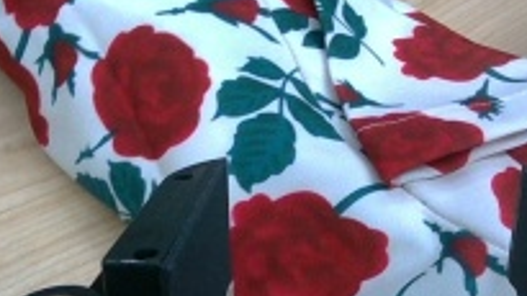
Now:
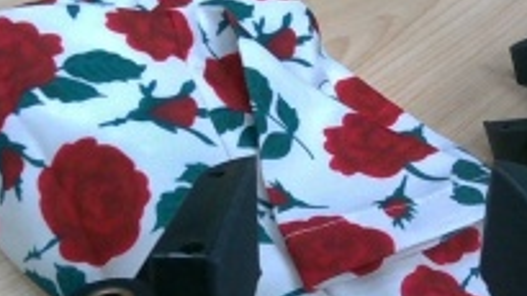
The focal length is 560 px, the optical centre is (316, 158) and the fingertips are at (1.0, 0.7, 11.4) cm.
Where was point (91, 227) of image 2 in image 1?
[147, 119]
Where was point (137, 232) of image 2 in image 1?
[196, 121]
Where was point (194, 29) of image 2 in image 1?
out of view
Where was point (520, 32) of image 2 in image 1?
out of view
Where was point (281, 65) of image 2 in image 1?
out of view
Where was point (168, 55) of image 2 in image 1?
out of view
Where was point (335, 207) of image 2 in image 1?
[411, 104]
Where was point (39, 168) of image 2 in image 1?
[94, 60]
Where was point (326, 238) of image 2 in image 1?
[404, 130]
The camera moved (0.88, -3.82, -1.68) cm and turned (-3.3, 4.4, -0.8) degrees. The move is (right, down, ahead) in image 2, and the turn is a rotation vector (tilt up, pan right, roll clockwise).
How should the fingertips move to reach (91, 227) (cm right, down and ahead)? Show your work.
In image 1: (147, 119)
Lens distortion: small
Without the rotation = (147, 119) rotated by (3.3, -4.4, 0.8) degrees = (99, 82)
Disparity in y = 82 - 227 = -145 px
Pixels from centre = 82 - 158 = -76 px
Depth = (focal length * move down - pixels from centre * move ahead) / disparity = (560 * (-3.82) - (-76) * (-1.68)) / (-145) = (-2139.2 - 127.68) / (-145) = -2266.88 / (-145) = 15.6 cm
Right of the camera = (x - centre x) * depth / focal length = (91 - 316) * 15.6 / 560 = -6.3 cm
Down from the camera = (y - centre y) * depth / focal length = (227 - 158) * 15.6 / 560 = 1.9 cm
Offset = (right, down, depth) - fingertips = (-6.3, 1.9, 15.6) - (1.0, 0.7, 11.4) = (-7.3, 1.2, 4.2) cm
Between the fingers? no
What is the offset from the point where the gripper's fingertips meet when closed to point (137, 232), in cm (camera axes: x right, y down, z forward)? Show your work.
In image 1: (196, 121)
Lens distortion: small
Without the rotation = (196, 121) rotated by (3.3, -4.4, 0.8) degrees = (150, 85)
Disparity in y = 85 - 232 = -147 px
Pixels from centre = 85 - 158 = -73 px
Depth = (focal length * move down - pixels from centre * move ahead) / disparity = (560 * (-3.82) - (-73) * (-1.68)) / (-147) = (-2139.2 - 122.64) / (-147) = -2261.84 / (-147) = 15.4 cm
Right of the camera = (x - centre x) * depth / focal length = (137 - 316) * 15.4 / 560 = -4.9 cm
Down from the camera = (y - centre y) * depth / focal length = (232 - 158) * 15.4 / 560 = 2.0 cm
Offset = (right, down, depth) - fingertips = (-4.9, 2.0, 15.4) - (1.0, 0.7, 11.4) = (-5.9, 1.3, 4.0) cm
Between the fingers? no
